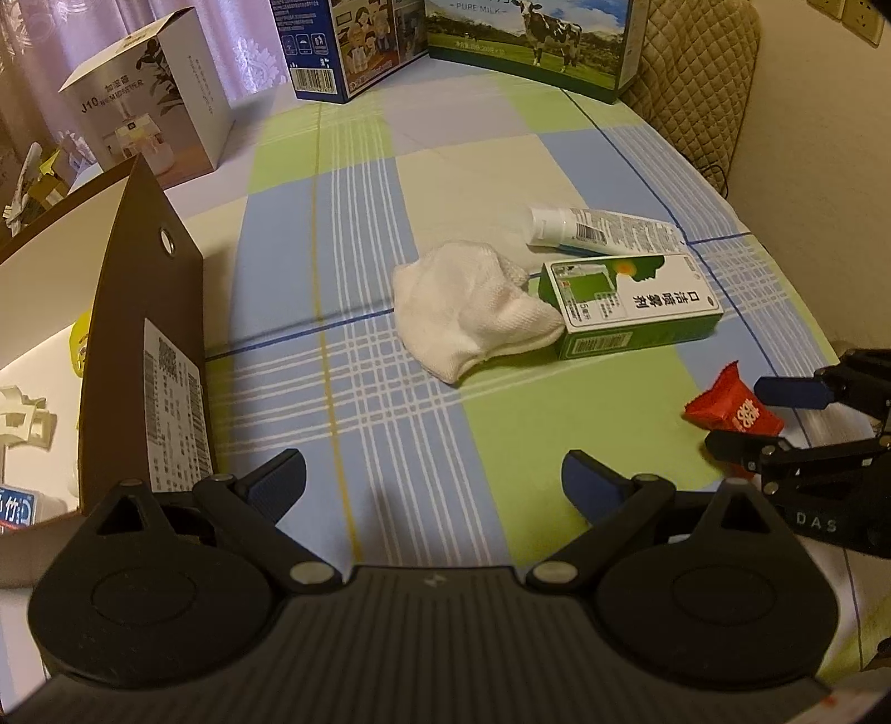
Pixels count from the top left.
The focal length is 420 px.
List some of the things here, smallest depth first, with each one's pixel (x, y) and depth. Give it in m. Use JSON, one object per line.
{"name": "white cloth", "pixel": [462, 305], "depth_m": 0.215}
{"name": "green milk carton box", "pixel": [606, 304], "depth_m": 0.220}
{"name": "yellow package", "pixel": [78, 340], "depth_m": 0.236}
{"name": "white tube", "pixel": [576, 230], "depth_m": 0.258}
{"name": "green milk carton box", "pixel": [590, 48], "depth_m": 0.344}
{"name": "blue box", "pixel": [334, 50], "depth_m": 0.350}
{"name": "brown quilted chair", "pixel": [692, 85], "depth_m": 0.519}

